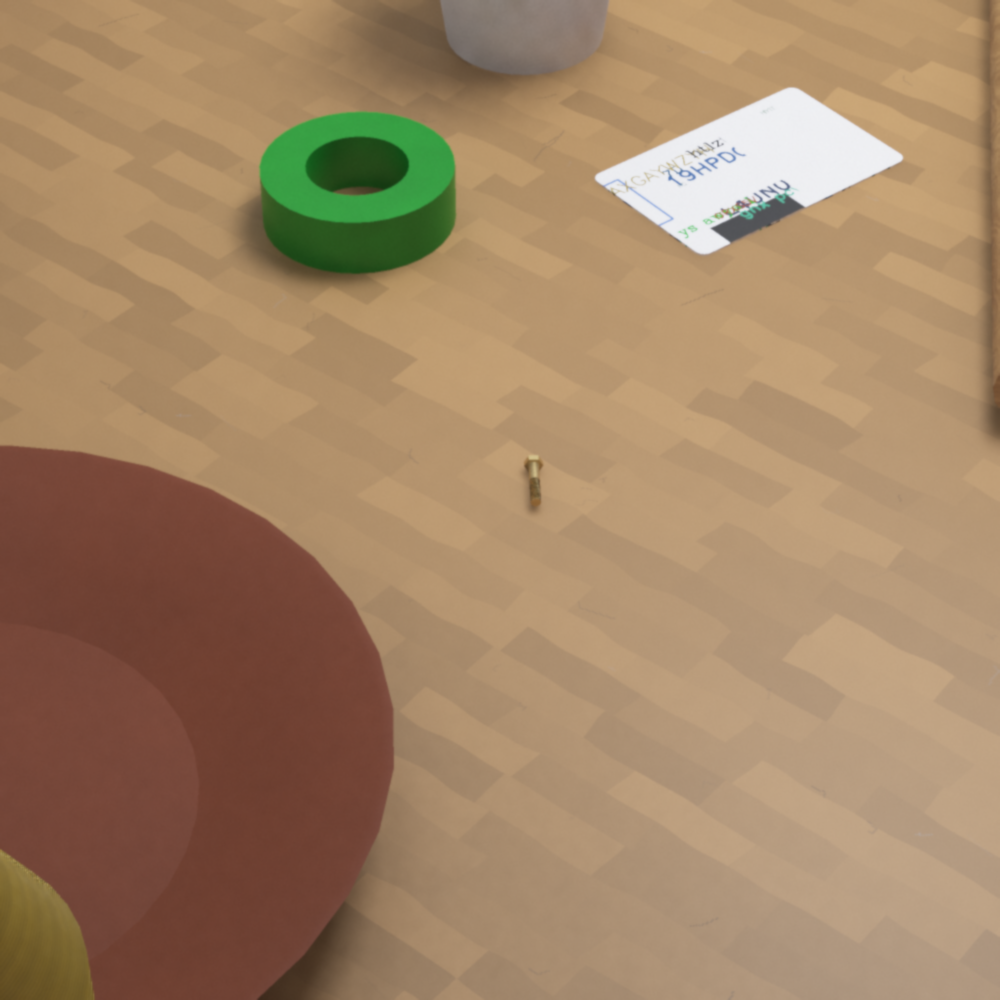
The picture puts the bolt located at (534, 478) at a depth of 75 cm.
A string stretched from the spot at pixel (200, 745) to the card located at (747, 170) would measure 30 cm.
The card located at (747, 170) lies at roughly 86 cm from the camera.
